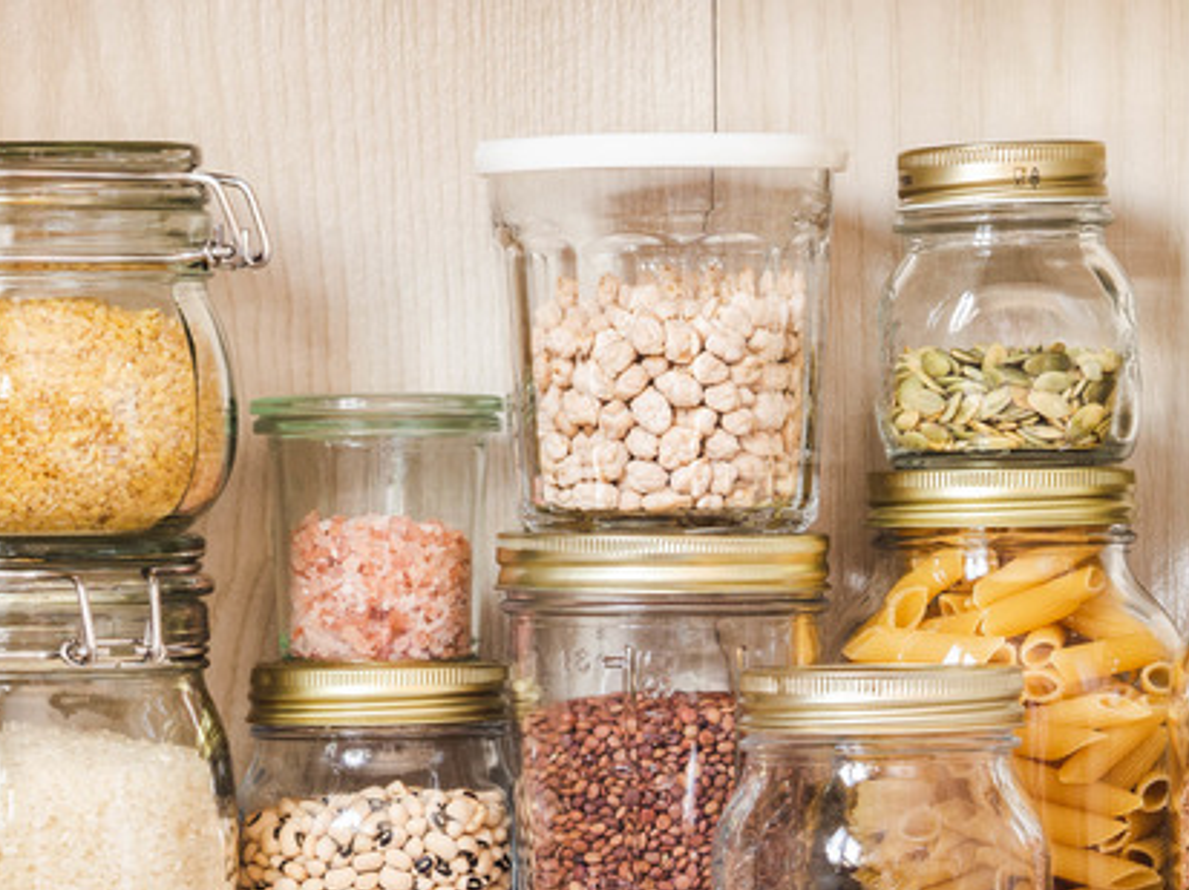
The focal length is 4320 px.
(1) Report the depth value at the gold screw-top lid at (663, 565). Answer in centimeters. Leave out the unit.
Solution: 111.0
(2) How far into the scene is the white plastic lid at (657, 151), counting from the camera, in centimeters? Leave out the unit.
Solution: 112.6
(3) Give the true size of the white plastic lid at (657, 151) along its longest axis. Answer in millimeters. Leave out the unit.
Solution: 97
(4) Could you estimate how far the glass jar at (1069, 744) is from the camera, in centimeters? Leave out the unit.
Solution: 112.3
